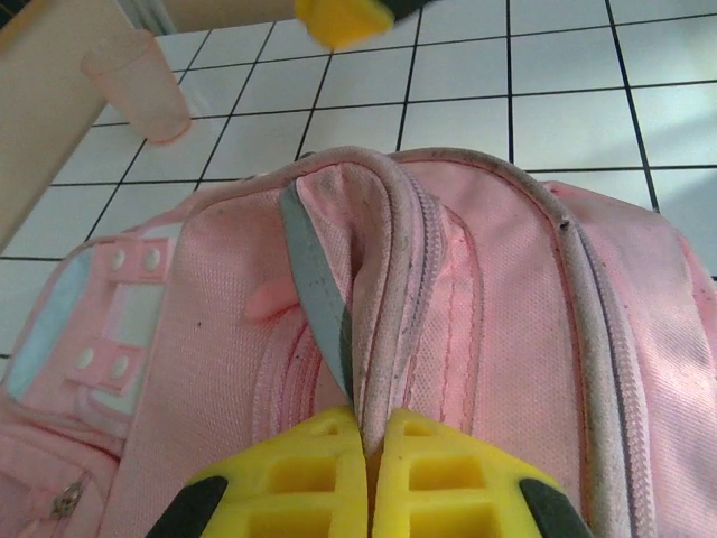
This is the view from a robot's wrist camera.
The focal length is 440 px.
Input: Who is nearer to the camera, the point at (497,133) or the point at (383,379)?
Output: The point at (383,379)
Input: Tell me the distance from the viewpoint to the point at (495,393).
Output: Roughly 4 in
Input: The point at (497,133) and the point at (383,379): distance?
Output: Roughly 14 in
Input: I want to know how far the point at (279,112) is from the camera.
Output: Roughly 19 in
